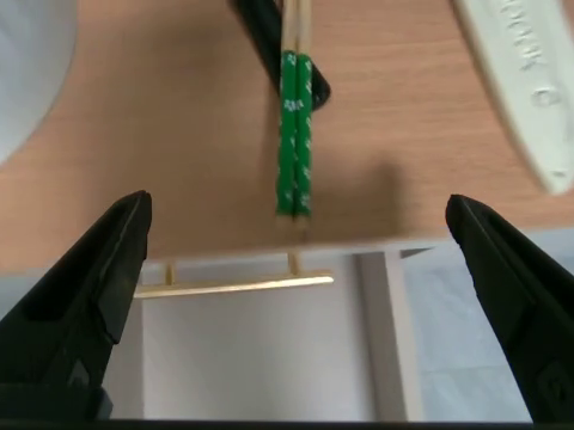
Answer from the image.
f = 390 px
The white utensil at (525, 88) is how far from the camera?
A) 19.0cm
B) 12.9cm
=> A) 19.0cm
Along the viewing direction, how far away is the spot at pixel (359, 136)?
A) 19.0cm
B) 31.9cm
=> A) 19.0cm
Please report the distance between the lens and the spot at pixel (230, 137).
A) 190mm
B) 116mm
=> A) 190mm
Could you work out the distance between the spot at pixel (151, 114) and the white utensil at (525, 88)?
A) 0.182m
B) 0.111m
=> A) 0.182m
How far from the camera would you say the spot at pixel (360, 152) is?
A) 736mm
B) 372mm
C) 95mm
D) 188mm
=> D) 188mm
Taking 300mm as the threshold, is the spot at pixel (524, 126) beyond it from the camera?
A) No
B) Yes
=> A) No
